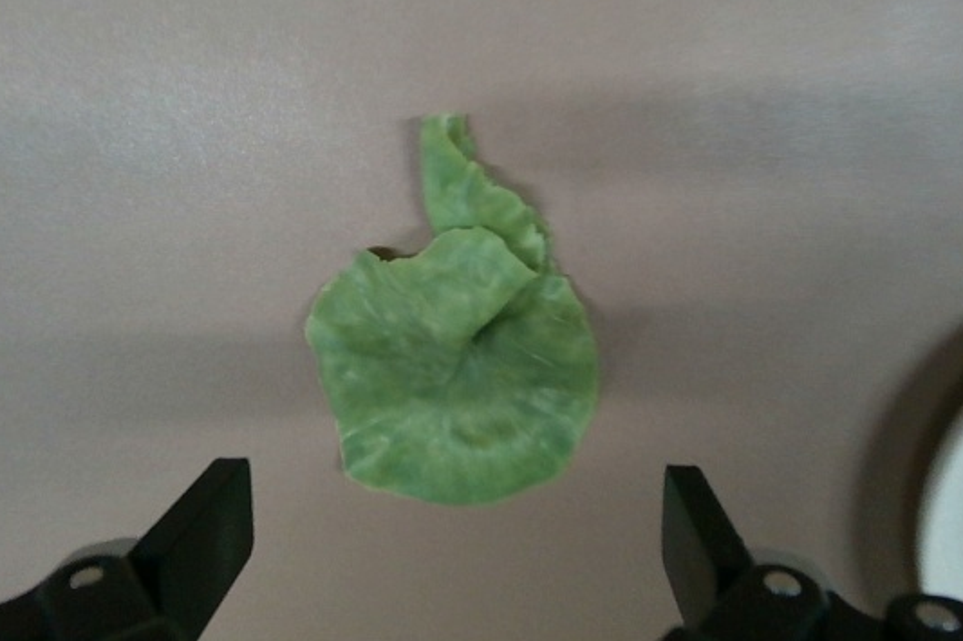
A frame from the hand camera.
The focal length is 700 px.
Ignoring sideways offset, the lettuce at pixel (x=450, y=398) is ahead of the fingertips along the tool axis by one hundred millimetres.
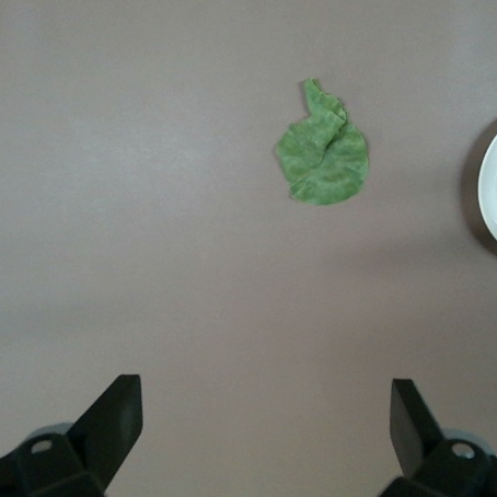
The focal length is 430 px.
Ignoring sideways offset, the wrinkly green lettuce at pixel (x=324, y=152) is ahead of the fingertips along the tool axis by three hundred fifty-seven millimetres.
